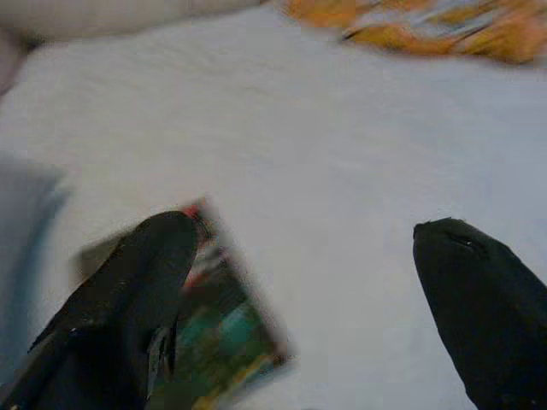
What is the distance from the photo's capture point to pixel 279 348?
0.952 ft

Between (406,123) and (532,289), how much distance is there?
1.548ft

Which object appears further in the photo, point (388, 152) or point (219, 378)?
point (388, 152)

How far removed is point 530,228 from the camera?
341 millimetres

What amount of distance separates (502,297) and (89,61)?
3.531 feet

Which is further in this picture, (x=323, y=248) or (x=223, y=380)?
(x=323, y=248)

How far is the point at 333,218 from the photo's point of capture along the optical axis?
1.264 ft

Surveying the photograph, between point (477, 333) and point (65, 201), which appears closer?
point (477, 333)

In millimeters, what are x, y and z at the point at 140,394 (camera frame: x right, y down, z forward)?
(-27, 37, 68)

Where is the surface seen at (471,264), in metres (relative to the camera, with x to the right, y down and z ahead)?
(0.042, 0.012, 0.076)

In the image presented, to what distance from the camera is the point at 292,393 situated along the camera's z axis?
26.6cm

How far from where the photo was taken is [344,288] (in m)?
0.323

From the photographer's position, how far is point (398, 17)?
0.683m

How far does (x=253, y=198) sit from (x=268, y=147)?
10.9 centimetres

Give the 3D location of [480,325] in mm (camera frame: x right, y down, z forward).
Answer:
(43, 25, 73)

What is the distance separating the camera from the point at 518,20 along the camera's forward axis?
57.0 cm

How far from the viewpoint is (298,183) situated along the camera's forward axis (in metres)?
0.436

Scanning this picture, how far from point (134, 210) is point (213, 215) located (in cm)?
10.9

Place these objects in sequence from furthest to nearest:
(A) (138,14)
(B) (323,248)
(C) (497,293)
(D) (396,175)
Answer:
(A) (138,14), (D) (396,175), (B) (323,248), (C) (497,293)

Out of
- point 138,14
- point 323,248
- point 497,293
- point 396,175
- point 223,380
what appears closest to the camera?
point 497,293

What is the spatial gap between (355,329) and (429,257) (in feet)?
0.727

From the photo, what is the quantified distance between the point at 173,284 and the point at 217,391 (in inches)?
8.85

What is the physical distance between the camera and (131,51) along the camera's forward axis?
909 millimetres
